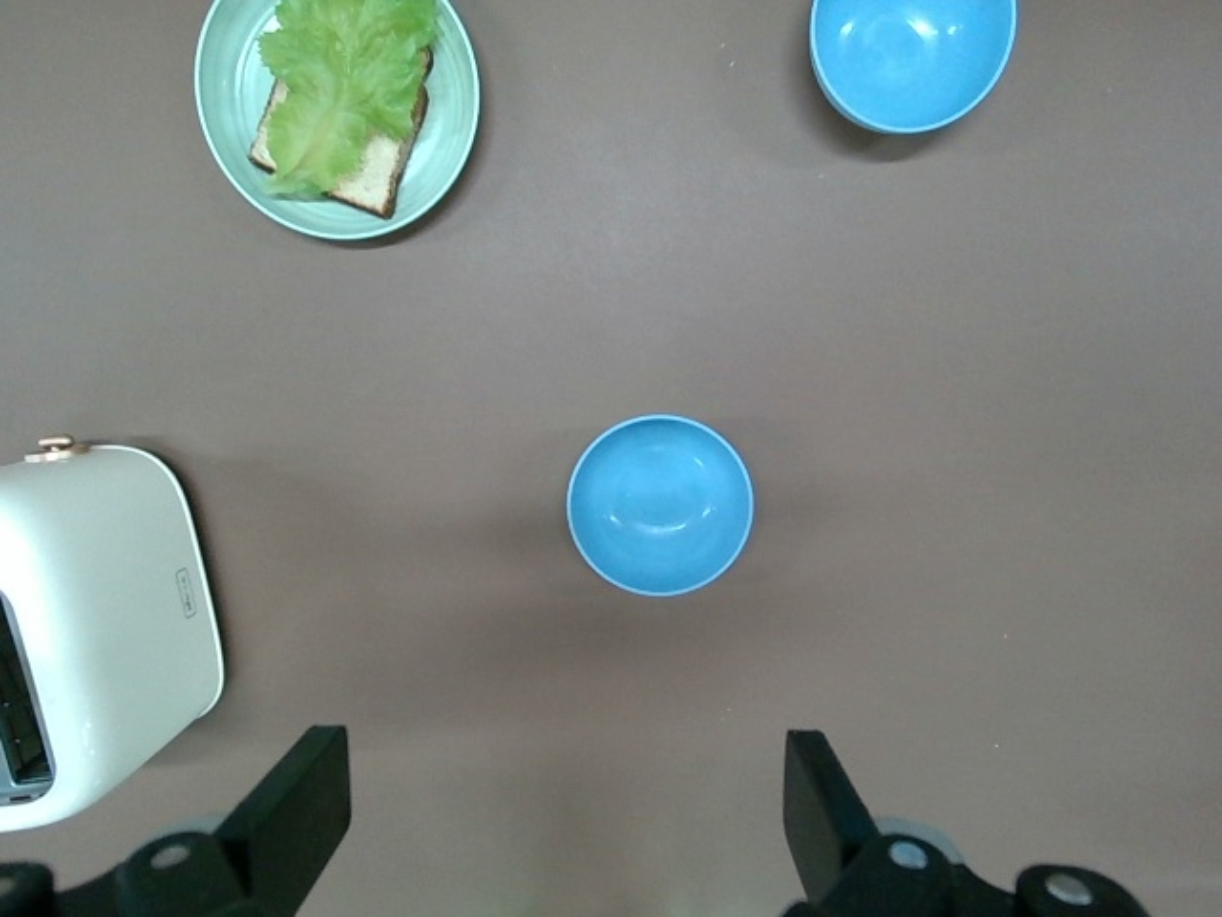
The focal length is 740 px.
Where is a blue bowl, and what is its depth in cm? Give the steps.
Pixel: (659, 488)
Edge pixels: (568, 505), (753, 505)
Apparent size = 753 - 568 = 185 px
Actual size ~ 13.6 cm
Distance from the camera = focal length * actual size / apparent size = 740 * 13.6 / 185 = 54.4 cm
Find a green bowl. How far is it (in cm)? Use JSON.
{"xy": [235, 81], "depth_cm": 52.4}
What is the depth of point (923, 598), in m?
0.597
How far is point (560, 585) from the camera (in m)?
0.599
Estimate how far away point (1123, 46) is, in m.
0.523
